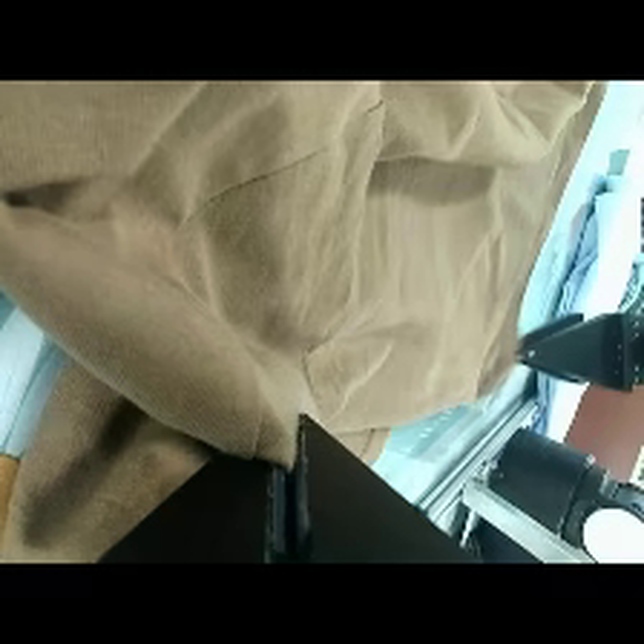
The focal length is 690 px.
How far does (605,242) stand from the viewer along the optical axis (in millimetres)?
729

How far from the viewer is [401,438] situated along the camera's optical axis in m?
0.440

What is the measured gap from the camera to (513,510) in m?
0.591

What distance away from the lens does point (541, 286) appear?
0.654 m

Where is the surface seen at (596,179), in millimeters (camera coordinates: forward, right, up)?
(697, 300, 155)

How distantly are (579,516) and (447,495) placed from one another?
0.143 m

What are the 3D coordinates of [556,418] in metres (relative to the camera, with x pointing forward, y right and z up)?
(0.847, 0.314, -0.104)

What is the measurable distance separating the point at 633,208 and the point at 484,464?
0.382 meters

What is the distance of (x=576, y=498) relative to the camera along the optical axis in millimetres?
640

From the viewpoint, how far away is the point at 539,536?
56.2cm

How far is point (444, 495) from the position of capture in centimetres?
56.9

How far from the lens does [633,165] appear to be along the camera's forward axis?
2.592ft

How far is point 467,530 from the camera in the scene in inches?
25.95

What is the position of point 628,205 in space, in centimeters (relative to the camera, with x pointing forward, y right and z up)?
(76.3, 36.3, 14.1)

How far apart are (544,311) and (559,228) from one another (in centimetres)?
10.4

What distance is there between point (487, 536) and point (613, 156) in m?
0.414
